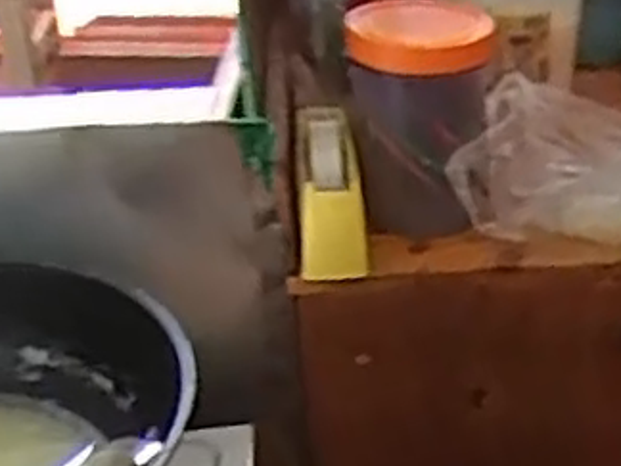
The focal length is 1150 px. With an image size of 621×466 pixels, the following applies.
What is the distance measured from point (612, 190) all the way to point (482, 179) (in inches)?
4.68

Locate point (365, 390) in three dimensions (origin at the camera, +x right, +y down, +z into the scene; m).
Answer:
(0.047, 0.137, 1.006)

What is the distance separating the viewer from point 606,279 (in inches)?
38.45

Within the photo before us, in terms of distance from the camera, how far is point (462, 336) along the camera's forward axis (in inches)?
39.04

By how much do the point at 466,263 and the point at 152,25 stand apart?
1.86m

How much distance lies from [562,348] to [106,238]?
1.324 feet

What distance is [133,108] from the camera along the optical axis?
1604 millimetres

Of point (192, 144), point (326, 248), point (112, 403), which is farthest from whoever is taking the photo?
point (326, 248)

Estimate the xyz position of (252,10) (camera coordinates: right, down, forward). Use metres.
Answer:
(-0.043, -0.170, 0.907)

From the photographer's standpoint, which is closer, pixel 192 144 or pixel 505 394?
pixel 192 144

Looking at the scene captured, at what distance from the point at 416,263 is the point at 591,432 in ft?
0.75

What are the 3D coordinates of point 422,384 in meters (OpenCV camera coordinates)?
(0.098, 0.133, 1.008)

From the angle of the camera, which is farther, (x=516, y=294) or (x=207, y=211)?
(x=516, y=294)

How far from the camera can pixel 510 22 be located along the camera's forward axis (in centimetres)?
113.7

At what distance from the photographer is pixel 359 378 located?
3.289 feet

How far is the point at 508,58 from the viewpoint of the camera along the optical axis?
3.852 ft

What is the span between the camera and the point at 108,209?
0.84 m

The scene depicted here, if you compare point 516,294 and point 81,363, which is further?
point 516,294

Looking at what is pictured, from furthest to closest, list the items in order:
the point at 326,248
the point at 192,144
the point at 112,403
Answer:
the point at 326,248, the point at 192,144, the point at 112,403

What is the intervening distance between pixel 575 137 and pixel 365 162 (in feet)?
0.67

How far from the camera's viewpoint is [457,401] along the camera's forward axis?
3.329 ft

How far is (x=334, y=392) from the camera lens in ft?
3.29

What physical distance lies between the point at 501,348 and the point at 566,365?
0.06 m
